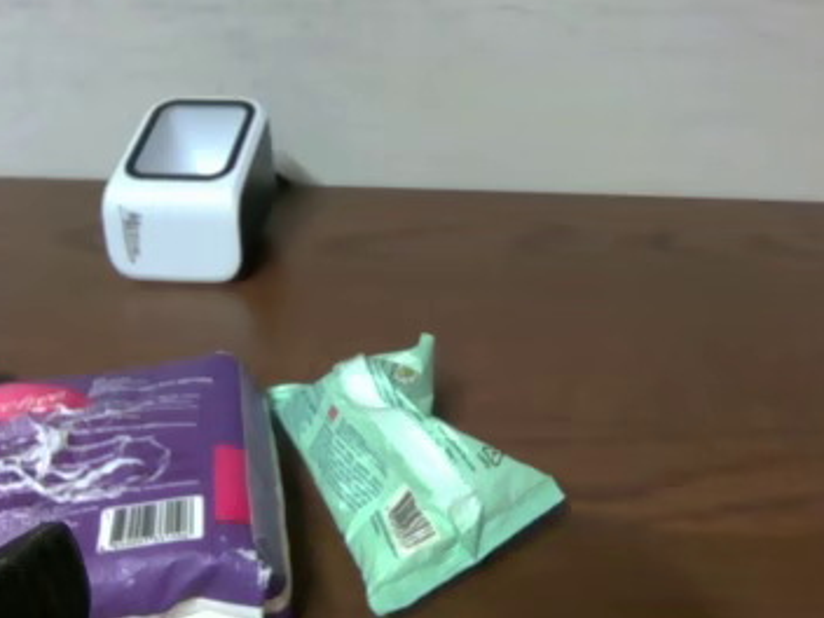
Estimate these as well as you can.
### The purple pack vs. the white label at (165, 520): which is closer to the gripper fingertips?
The white label.

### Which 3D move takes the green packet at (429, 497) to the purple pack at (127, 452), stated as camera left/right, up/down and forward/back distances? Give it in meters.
Left by 0.106 m / up by 0.020 m / back by 0.018 m.

